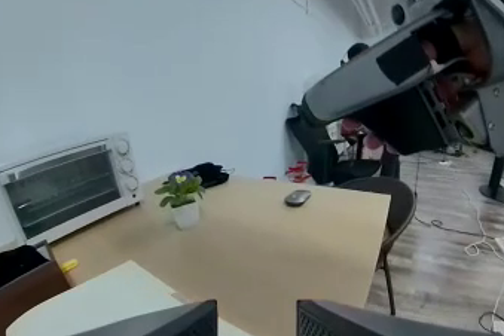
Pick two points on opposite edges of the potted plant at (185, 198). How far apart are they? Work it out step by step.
Real size: about 11.7 cm
Opposite edges: (169, 178), (198, 214)
Apparent size = sqrt((198 - 169)^2 + (214 - 178)^2) = 46 px
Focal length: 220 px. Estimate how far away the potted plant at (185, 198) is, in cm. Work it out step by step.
Distance = focal length * real size / apparent size = 220 * 11.7 / 46 = 56.0 cm
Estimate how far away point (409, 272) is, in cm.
122.9
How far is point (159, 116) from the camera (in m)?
1.030
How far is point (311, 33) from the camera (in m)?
2.269
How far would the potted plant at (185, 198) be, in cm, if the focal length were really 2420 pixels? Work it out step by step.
Distance = focal length * real size / apparent size = 2420 * 11.7 / 46 = 615.5 cm
